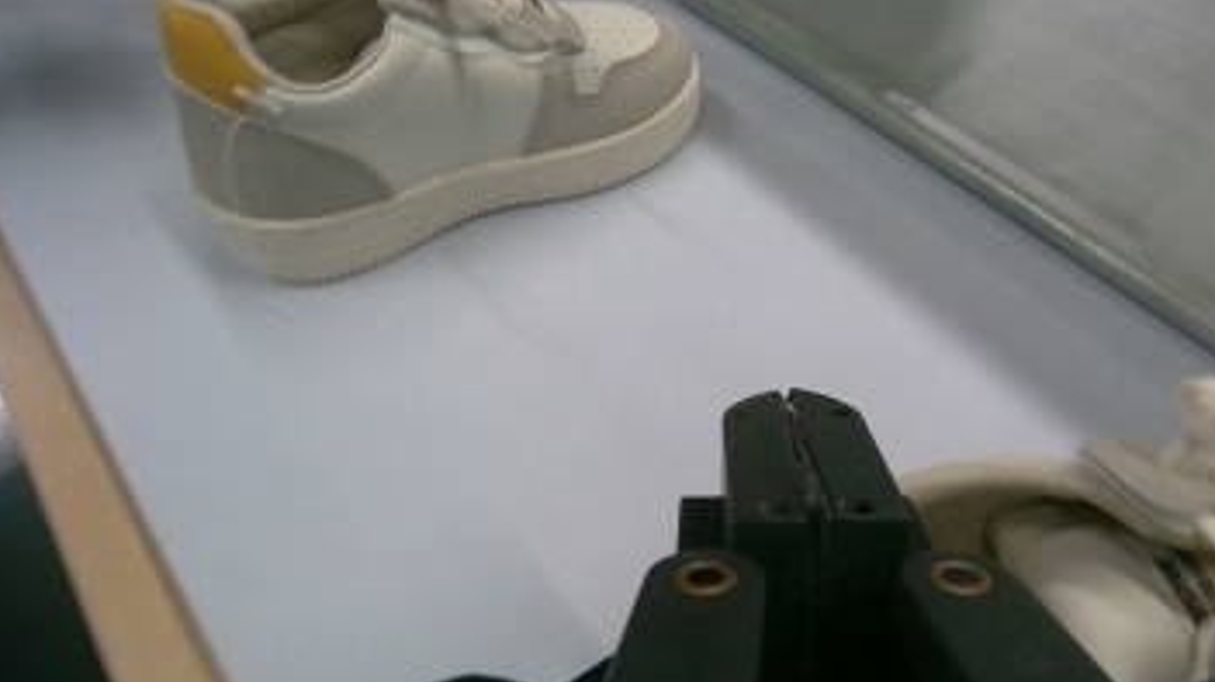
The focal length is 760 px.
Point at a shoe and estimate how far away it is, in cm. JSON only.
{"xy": [389, 115], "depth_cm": 19.2}
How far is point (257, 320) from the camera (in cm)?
21.1
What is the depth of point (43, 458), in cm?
18.3
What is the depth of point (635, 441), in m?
0.194
